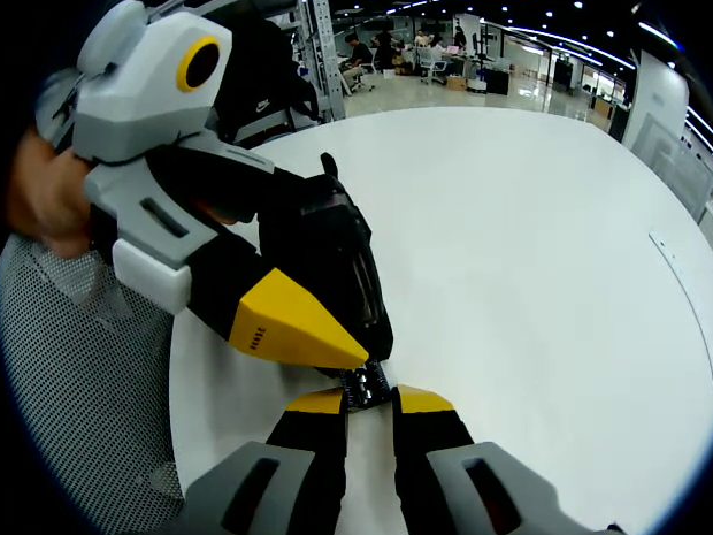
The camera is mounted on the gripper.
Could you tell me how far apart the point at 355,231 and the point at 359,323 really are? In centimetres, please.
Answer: 3.8 cm
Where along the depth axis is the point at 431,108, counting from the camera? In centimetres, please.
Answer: 41.1 cm
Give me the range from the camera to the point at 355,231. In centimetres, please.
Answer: 9.2 cm
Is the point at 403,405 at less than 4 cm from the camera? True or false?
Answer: false
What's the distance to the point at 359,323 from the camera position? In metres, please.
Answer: 0.100 m
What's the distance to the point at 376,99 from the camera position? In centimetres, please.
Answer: 301.4 cm
